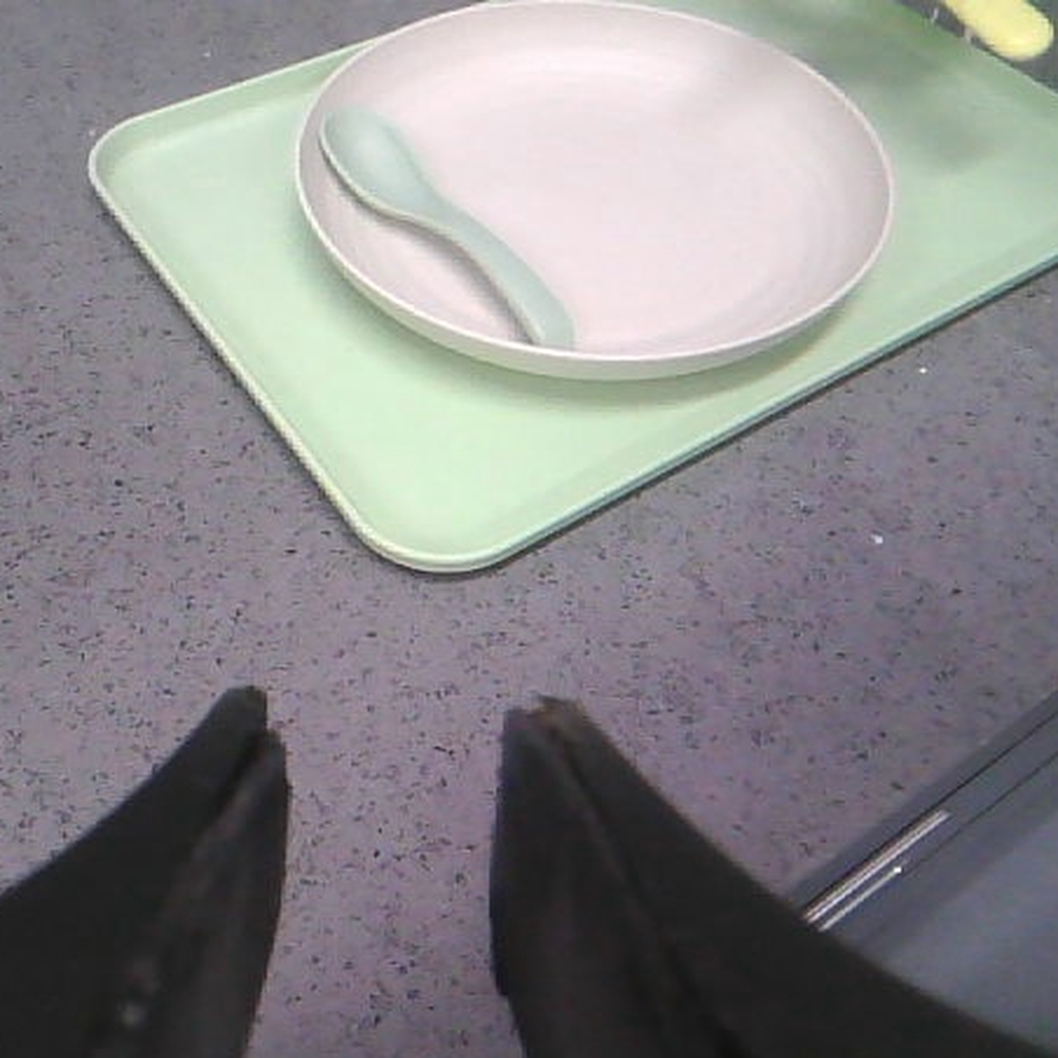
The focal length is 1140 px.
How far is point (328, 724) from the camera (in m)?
0.321
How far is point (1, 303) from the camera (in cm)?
42.8
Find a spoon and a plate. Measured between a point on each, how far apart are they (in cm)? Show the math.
Spoon: at (371, 157), depth ≈ 45.4 cm
Plate: at (677, 174), depth ≈ 47.1 cm
Difference in the image plane ≈ 12.5 cm
Depth difference = 47.1 - 45.4 = 1.7 cm
Distance = √(difference in the image plane² + depth difference²) = √(12.5² + 1.7²) = 12.6 cm
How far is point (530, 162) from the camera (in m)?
0.476
